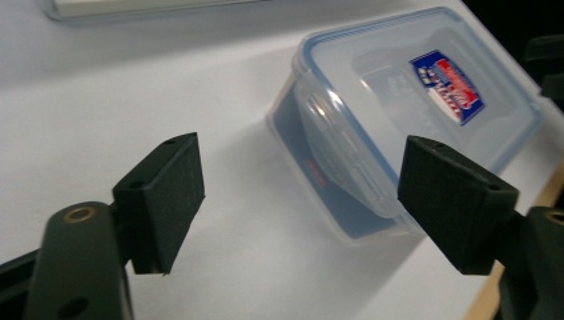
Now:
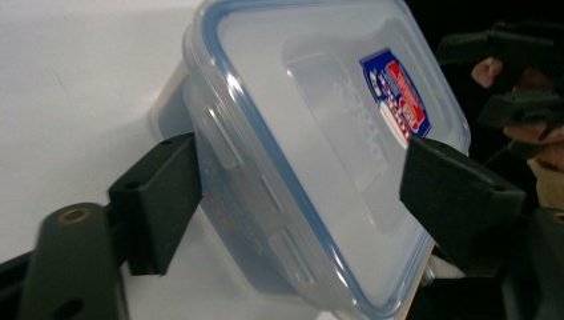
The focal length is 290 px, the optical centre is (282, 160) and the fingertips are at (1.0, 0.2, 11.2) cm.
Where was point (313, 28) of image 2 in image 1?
[375, 44]
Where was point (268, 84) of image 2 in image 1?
[346, 80]
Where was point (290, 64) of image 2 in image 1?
[358, 69]
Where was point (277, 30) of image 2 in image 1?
[350, 48]
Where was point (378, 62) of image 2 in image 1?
[427, 60]
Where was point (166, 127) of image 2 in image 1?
[280, 121]
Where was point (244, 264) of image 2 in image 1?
[337, 215]
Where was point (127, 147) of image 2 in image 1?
[254, 137]
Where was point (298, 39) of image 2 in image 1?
[365, 52]
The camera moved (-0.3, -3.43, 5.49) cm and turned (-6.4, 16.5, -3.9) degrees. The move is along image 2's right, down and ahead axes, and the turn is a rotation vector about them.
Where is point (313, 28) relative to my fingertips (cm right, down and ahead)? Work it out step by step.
Same point in image 1: (375, 44)
Lens distortion: small
Corrected for the turn = (375, 44) rotated by (6.4, -16.5, 3.9) degrees = (299, 16)
Shift in x = 299 − 313 = -14 px
Pixels from centre = 299 − 282 = 17 px
Depth = (focal length × move right − pixels from centre × move ahead) / shift = (290 × (-0.3) − 17 × 5.49) / (-14) = (-87 − 93.33) / (-14) = -180.33 / (-14) = 12.9 cm
Right of the camera = (x − centre x) × depth / focal length = (313 − 282) × 12.9 / 290 = 1.4 cm
Down from the camera = (y − centre y) × depth / focal length = (28 − 160) × 12.9 / 290 = -5.9 cm
Offset = (right, down, depth) − fingertips = (1.4, -5.9, 12.9) − (1.0, 0.2, 11.2) = (0.4, -6.1, 1.7) cm
Would closing now pinch that exact spot? no
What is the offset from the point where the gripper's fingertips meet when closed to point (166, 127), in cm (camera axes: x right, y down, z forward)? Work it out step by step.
Same point in image 1: (280, 121)
Lens distortion: small
Corrected for the turn = (280, 121) rotated by (6.4, -16.5, 3.9) degrees = (197, 82)
Shift in y = 82 − 127 = -45 px
Pixels from centre = 82 − 160 = -78 px
Depth = (focal length × move down − pixels from centre × move ahead) / shift = (290 × (-3.43) − (-78) × 5.49) / (-45) = (-994.7 − (-428.22)) / (-45) = -566.48 / (-45) = 12.6 cm
Right of the camera = (x − centre x) × depth / focal length = (166 − 282) × 12.6 / 290 = -5.0 cm
Down from the camera = (y − centre y) × depth / focal length = (127 − 160) × 12.6 / 290 = -1.4 cm
Offset = (right, down, depth) − fingertips = (-5.0, -1.4, 12.6) − (1.0, 0.2, 11.2) = (-6.0, -1.6, 1.4) cm
Would closing now pinch that exact spot? no
